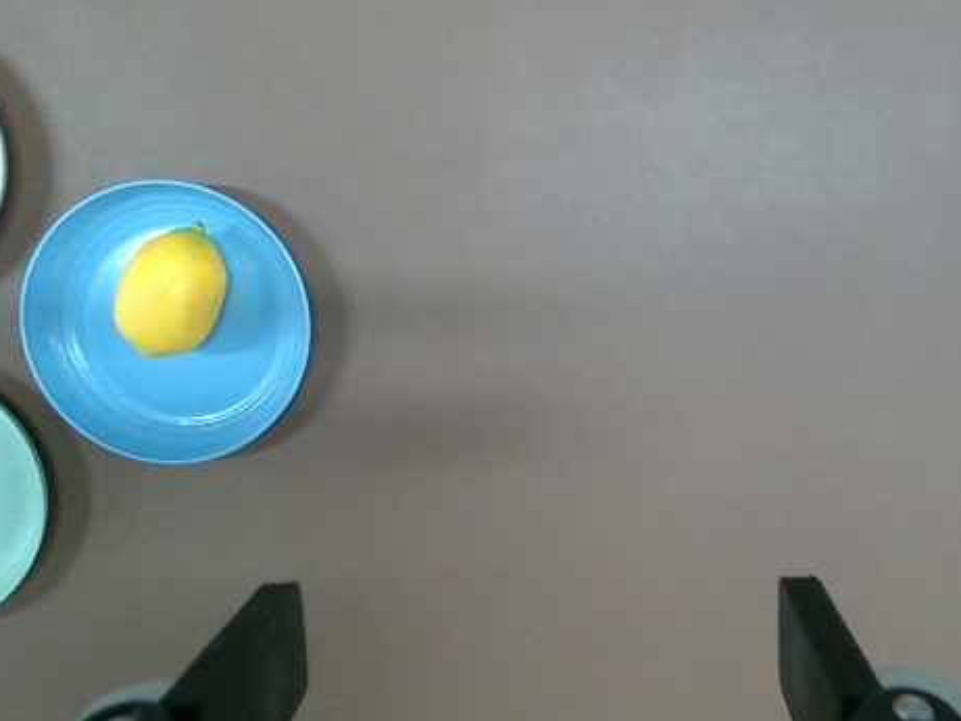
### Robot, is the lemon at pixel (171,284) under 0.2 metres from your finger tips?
nope

